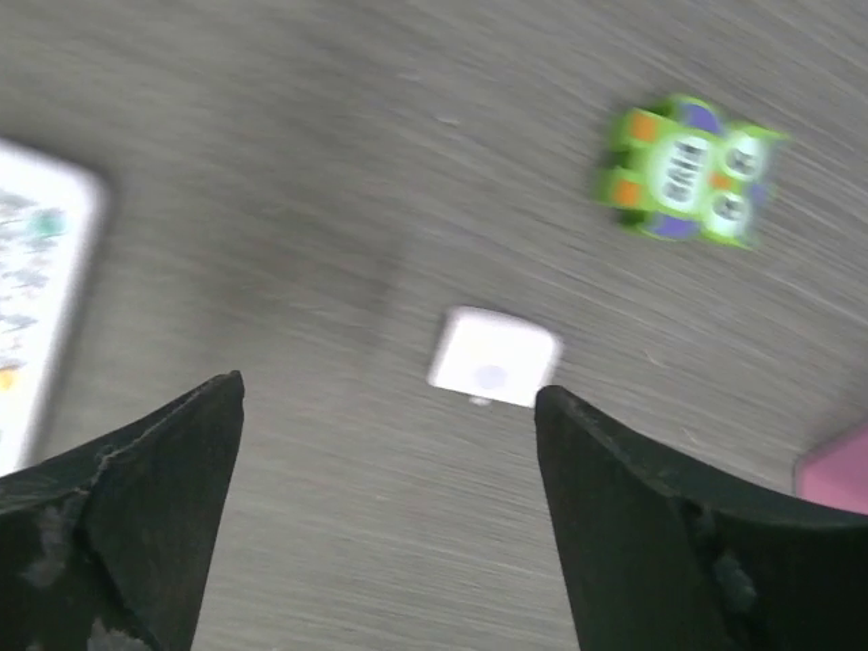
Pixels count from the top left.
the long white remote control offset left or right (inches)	left 4.7
